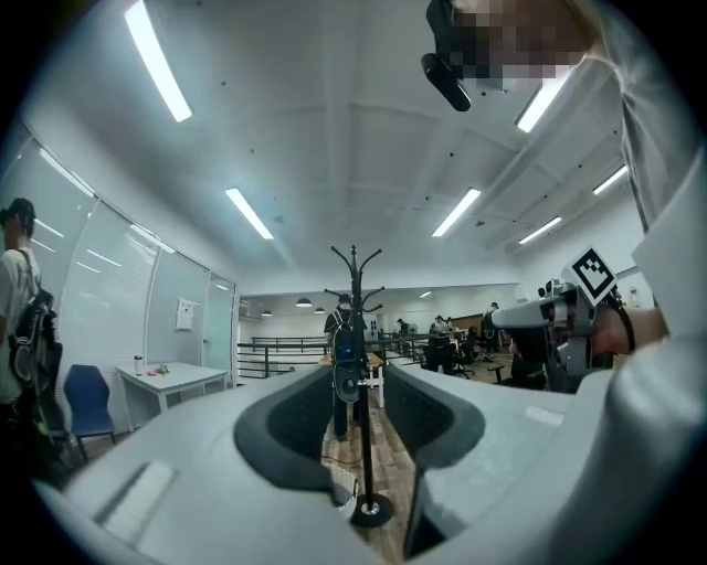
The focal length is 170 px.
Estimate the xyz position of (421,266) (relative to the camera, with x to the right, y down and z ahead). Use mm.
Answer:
(1603, -432, 3797)

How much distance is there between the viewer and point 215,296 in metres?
2.673

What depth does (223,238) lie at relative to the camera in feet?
9.090

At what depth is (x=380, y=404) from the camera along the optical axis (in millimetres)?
2192

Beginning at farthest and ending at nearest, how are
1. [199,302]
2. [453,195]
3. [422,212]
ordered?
[422,212]
[453,195]
[199,302]

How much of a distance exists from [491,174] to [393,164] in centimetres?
172.2

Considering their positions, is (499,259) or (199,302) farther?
(499,259)

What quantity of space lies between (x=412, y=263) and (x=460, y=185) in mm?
1941

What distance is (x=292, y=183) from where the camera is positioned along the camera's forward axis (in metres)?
2.489

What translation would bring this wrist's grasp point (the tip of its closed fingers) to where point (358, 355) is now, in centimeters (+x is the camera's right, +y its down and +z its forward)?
(1.3, 31.3, 70.0)

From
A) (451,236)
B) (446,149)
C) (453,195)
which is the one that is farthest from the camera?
(451,236)

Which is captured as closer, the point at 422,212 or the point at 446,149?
the point at 446,149

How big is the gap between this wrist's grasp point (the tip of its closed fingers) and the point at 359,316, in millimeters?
753

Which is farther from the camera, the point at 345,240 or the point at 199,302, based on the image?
the point at 345,240

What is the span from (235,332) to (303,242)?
2.560 metres

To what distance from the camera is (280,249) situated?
12.080ft

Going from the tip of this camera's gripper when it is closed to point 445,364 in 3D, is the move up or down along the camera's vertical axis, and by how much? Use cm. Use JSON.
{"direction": "down", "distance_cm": 120.0}

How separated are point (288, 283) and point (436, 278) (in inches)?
134.71

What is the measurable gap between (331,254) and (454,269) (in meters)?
3.051

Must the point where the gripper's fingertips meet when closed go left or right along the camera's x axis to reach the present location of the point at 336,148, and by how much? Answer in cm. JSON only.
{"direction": "left", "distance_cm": 26.6}

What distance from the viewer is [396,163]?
2.239 m

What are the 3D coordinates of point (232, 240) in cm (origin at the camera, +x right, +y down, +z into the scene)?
(-265.5, -97.5, 309.2)

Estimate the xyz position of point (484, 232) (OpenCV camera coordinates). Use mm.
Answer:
(3221, -1298, 3403)

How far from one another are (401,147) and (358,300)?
8.007 feet

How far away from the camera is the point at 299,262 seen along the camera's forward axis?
3.655 metres

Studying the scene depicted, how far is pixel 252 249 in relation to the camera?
3610 millimetres

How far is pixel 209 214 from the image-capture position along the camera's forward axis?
2373 millimetres
